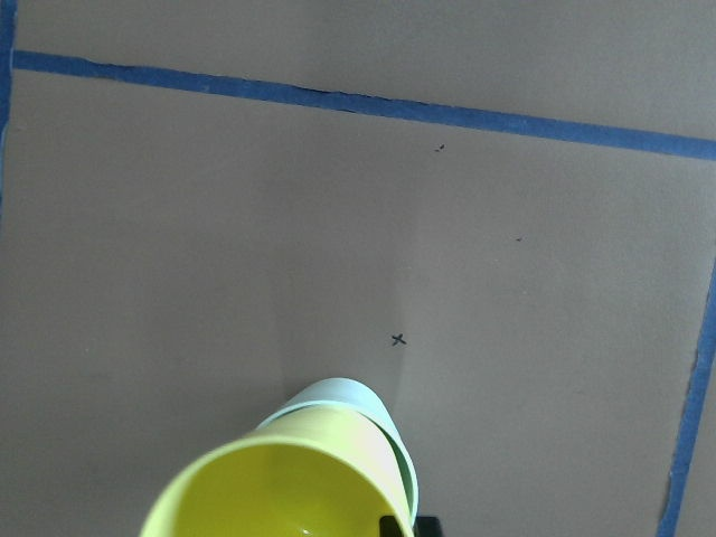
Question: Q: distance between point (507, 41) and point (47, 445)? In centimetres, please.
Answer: 34.3 cm.

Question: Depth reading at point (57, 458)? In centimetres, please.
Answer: 30.2 cm.

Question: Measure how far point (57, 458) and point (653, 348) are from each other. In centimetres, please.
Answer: 34.5 cm.

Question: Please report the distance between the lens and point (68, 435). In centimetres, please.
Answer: 30.1 cm.

